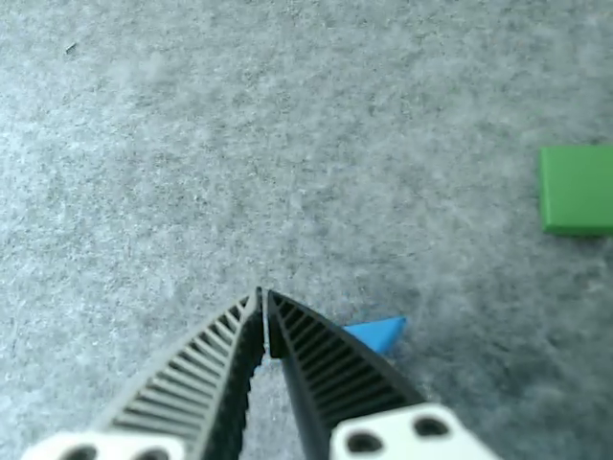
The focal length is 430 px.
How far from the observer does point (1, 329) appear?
0.216 metres

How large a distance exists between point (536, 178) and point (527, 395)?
3.33 inches

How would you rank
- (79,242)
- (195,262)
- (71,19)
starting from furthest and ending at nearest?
(71,19)
(79,242)
(195,262)

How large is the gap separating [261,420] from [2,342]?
14.0cm

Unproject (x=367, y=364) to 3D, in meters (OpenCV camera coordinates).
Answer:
(0.013, 0.028, 0.092)

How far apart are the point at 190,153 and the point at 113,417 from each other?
0.547 feet

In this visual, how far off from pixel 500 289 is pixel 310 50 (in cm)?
15.4

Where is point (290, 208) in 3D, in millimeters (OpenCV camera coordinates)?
(-7, -11, 201)

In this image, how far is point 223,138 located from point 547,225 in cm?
15.4

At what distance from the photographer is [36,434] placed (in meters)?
0.190

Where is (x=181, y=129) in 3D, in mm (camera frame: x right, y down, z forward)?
(-68, -55, 234)

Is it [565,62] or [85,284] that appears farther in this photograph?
[85,284]

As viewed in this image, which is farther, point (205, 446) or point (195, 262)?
point (195, 262)

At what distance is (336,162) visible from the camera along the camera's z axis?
0.669ft

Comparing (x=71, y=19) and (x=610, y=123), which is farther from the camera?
(x=71, y=19)

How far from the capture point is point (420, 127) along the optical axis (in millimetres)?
199

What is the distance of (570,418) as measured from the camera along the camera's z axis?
0.146m

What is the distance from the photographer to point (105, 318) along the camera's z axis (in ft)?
0.669

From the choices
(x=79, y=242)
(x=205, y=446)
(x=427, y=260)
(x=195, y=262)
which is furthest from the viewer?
(x=79, y=242)

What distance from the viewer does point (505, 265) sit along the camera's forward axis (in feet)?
0.554

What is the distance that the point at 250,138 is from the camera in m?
0.221

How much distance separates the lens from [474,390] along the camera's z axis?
15.6cm

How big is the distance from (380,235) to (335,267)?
0.079ft
